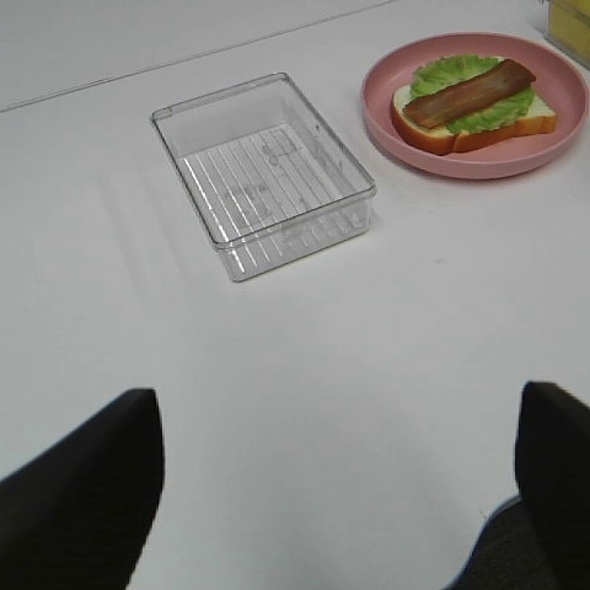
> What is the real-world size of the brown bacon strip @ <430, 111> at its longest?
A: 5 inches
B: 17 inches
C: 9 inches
A
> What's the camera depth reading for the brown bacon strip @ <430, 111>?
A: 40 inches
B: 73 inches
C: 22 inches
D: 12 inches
C
